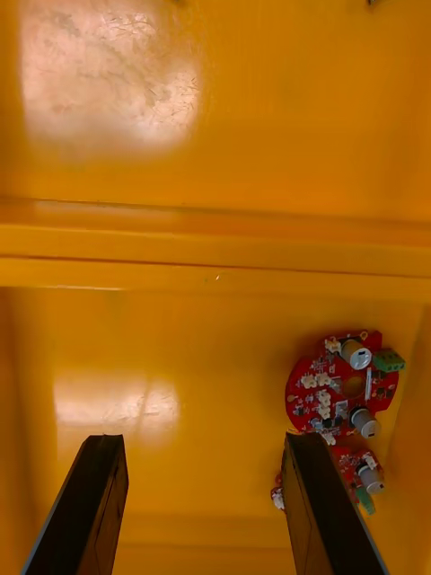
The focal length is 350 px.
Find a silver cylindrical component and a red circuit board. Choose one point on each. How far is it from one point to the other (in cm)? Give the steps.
Silver cylindrical component: at (355, 354), depth ~ 23.4 cm
Red circuit board: at (345, 388), depth ~ 26.4 cm
Offset in the image plane ~ 3.3 cm
Depth offset = 26.4 - 23.4 = 3.0 cm
Total distance = sqrt(offset in the image plane**2 + depth offset**2) = sqrt(3.3**2 + 3.0**2) = 4.5 cm
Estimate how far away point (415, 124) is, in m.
0.21
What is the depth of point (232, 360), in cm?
26.1
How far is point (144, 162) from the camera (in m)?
0.22
